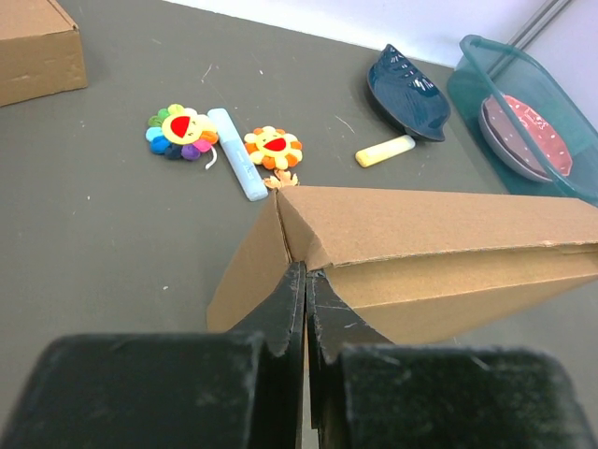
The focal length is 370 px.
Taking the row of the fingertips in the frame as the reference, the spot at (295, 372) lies below it.
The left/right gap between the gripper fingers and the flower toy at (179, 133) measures 130 mm to the left.
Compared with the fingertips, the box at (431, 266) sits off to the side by 66 mm to the right.
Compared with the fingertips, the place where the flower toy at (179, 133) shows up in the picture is higher.
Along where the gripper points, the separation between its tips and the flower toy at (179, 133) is 229 mm.
